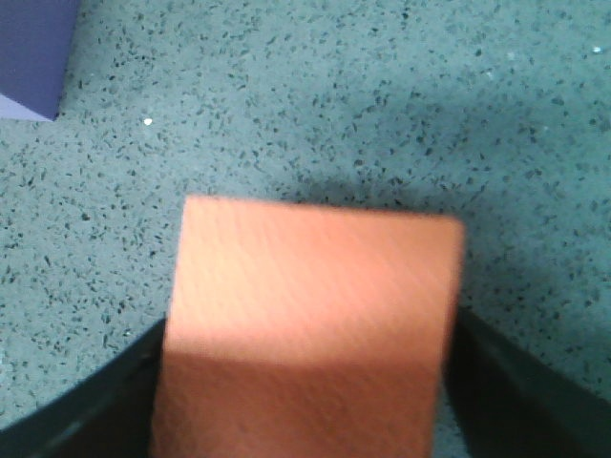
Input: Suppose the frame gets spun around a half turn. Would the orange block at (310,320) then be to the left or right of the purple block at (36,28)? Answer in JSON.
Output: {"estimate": "left"}
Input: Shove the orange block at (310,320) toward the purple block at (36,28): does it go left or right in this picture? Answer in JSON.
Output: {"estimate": "left"}
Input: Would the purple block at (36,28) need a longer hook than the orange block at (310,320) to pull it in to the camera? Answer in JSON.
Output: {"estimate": "yes"}
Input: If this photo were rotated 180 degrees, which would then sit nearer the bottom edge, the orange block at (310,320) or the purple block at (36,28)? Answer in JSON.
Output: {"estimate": "the purple block"}
